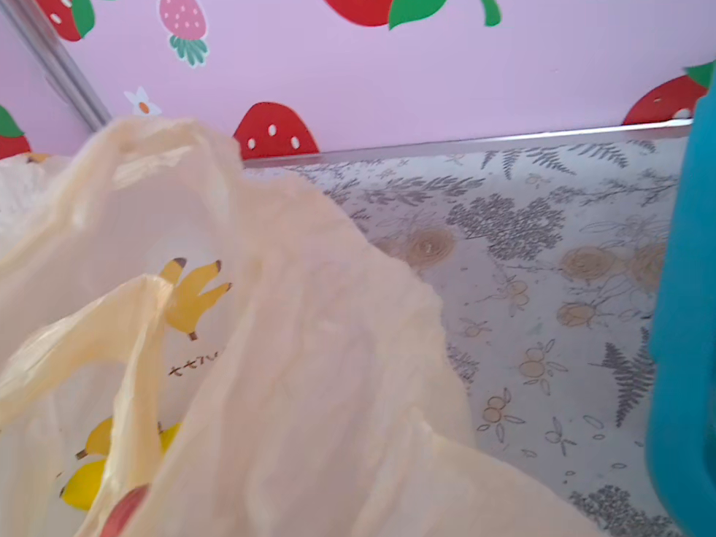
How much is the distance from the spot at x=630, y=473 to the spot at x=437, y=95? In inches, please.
13.4 inches.
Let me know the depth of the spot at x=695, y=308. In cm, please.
21.4 centimetres.
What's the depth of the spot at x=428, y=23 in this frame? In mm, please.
463 millimetres.
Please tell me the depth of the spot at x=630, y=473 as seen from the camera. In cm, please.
28.4 centimetres.
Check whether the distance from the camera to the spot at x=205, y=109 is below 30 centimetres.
No.
